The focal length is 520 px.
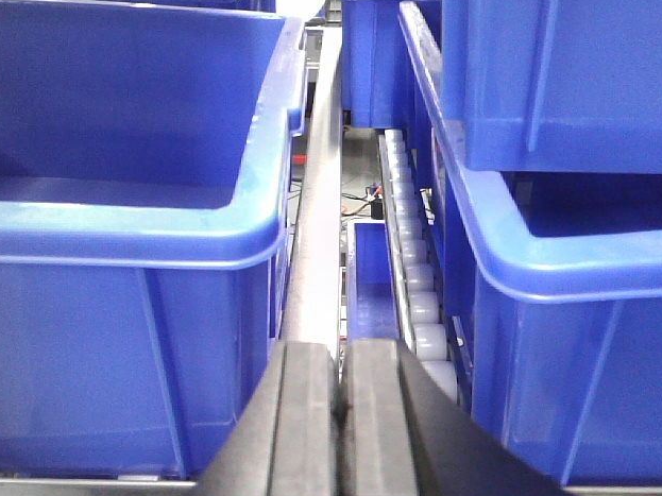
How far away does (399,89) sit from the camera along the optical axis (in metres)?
0.635

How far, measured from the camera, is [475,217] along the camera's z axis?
8.78 inches

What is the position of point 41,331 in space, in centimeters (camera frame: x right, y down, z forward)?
(-11.7, 3.4, 21.6)

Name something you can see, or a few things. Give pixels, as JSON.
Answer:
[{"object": "blue box", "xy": [133, 208]}]

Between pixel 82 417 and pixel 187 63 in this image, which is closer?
pixel 82 417

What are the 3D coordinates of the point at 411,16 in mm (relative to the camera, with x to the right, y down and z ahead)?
(73, -211, 473)

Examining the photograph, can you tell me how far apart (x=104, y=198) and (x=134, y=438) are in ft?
1.023

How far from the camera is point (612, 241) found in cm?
18.7

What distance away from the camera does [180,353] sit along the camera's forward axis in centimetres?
22.7

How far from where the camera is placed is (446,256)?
1.225 feet

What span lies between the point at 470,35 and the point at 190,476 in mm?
269

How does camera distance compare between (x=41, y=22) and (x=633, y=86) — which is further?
(x=41, y=22)

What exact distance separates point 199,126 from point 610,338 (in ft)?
1.325

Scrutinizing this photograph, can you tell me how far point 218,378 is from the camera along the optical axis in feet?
0.775

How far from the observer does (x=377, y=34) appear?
59.4 cm

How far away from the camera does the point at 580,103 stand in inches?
10.26

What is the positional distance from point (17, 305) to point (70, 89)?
341 millimetres

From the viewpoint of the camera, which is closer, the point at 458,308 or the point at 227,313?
the point at 227,313
